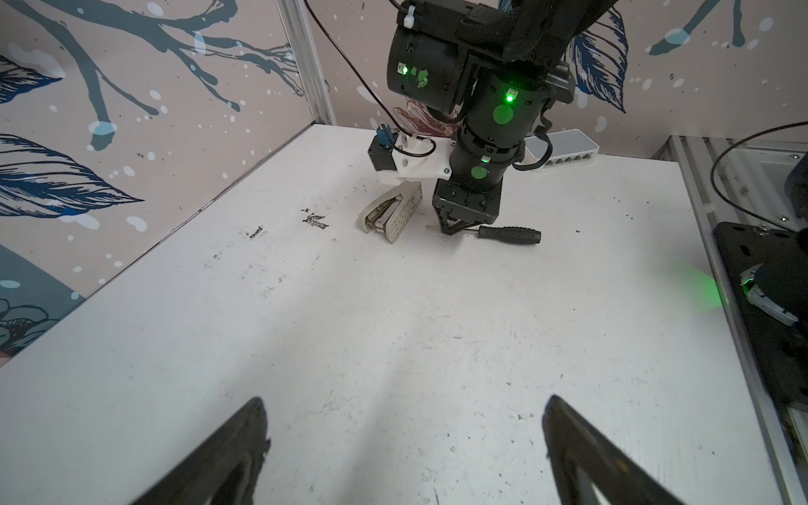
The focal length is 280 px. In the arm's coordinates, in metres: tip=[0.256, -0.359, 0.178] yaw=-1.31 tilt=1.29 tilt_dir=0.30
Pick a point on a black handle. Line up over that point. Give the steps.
Black handle: pixel (511, 234)
Where the gripper would land: (429, 497)
Error right in the picture ≈ 0.121 m
Error up in the picture ≈ 0.229 m
Picture right, in the arm's axes = (cos(yaw), sin(yaw)) = (cos(-1.31), sin(-1.31)) = (0.258, -0.966)
Picture up, in the arm's axes = (-sin(yaw), cos(yaw)) = (0.966, 0.258)
Move = error right × picture right + error up × picture up = 0.121 × (0.258, -0.966) + 0.229 × (0.966, 0.258) = (0.252, -0.058) m
New position = tip + move = (0.256, -0.359) + (0.252, -0.058) = (0.508, -0.417) m
Length of the move = √(0.252² + (-0.058)²) = 0.259 m
Already lined up (within 0.02 m)? 0.259 ≥ 0.02, so no
